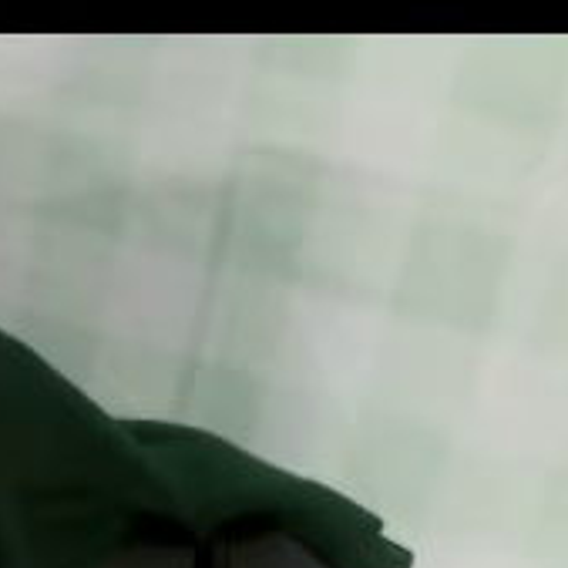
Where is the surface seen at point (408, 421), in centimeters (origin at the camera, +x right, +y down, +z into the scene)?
(5.1, 5.7, 31.9)

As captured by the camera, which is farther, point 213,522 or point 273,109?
point 273,109

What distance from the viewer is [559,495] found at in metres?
0.315

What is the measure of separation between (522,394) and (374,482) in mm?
68

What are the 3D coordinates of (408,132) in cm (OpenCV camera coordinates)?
(4.7, -5.7, 30.9)

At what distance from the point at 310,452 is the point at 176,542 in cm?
18.0

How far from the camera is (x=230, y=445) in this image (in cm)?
32.8

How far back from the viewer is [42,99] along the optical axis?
1.071 ft

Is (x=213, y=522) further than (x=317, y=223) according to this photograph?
No

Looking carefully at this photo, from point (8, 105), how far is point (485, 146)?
196mm

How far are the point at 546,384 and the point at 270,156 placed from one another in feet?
0.462

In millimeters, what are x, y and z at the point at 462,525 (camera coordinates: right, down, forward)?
(73, 100, 320)

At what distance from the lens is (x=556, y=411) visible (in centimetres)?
31.2

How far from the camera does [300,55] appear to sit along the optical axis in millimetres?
311

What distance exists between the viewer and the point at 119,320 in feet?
1.086

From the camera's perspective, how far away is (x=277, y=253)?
1.048 ft

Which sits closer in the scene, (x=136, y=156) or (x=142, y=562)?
(x=142, y=562)

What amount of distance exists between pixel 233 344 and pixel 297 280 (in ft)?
0.126

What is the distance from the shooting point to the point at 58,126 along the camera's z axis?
326mm

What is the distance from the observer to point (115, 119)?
0.323 metres

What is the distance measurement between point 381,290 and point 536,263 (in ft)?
0.189
